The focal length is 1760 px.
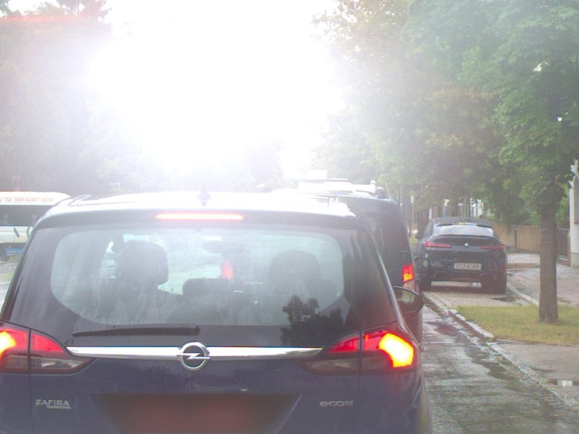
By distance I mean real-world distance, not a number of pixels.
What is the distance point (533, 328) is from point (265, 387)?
57.2ft

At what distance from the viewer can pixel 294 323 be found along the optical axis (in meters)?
6.27

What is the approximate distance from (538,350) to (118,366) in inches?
592

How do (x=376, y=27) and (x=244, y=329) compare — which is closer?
(x=244, y=329)

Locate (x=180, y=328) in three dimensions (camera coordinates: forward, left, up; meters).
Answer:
(6.27, 0.39, -0.40)

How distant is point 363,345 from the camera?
6305 millimetres

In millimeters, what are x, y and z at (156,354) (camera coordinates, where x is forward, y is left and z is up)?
(6261, 471, -484)

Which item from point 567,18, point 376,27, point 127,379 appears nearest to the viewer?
point 127,379

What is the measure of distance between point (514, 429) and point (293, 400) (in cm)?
81

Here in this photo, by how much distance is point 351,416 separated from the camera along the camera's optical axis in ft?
20.6

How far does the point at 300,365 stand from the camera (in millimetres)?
6272

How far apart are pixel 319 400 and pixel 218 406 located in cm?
36

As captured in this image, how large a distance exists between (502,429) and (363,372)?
54cm

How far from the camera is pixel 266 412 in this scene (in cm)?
626

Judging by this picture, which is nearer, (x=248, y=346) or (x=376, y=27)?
(x=248, y=346)

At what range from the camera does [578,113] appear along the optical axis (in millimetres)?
25771

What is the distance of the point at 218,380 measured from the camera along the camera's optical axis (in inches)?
246

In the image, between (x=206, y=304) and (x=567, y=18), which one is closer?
(x=206, y=304)

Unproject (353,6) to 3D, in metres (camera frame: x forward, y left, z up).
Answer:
(53.96, -1.97, 6.40)

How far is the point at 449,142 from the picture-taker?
48495 mm

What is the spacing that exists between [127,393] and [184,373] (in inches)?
8.7

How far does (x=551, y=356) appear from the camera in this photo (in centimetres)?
1988

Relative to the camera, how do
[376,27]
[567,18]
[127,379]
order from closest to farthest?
1. [127,379]
2. [567,18]
3. [376,27]
